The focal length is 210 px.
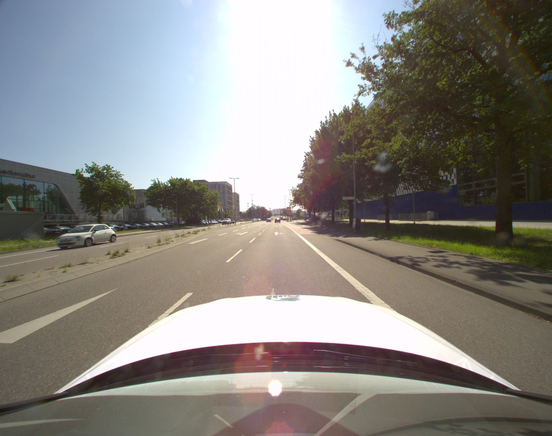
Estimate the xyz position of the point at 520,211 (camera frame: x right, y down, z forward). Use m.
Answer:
(24.17, -0.48, 20.78)

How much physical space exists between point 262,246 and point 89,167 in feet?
94.4

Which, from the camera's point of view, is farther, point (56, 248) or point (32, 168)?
point (32, 168)

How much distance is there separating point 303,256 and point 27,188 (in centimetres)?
7209

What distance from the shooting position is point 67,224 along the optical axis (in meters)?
40.2

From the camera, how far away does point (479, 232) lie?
1416 cm

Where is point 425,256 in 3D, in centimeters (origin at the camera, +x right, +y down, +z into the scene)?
(485, 131, 688)

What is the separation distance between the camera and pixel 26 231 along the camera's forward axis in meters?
20.3

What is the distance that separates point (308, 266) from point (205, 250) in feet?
18.4

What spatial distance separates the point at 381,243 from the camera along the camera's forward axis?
10.7 metres

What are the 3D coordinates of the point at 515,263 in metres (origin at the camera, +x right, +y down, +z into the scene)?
(6.32, 1.22, 5.55)

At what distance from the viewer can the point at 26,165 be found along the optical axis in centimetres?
3371

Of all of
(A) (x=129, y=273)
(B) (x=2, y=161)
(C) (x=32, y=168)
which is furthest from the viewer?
(C) (x=32, y=168)

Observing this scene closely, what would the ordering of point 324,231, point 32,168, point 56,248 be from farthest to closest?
point 32,168 → point 324,231 → point 56,248

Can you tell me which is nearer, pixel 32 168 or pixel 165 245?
pixel 165 245

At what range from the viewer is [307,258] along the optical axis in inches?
303

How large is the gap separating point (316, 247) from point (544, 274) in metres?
7.40

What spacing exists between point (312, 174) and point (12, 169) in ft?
151

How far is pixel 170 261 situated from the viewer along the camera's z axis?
7392 mm

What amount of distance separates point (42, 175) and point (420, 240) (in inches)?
2181

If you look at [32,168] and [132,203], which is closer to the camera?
[132,203]

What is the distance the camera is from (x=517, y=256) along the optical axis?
5.81m

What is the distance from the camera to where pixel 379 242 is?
433 inches
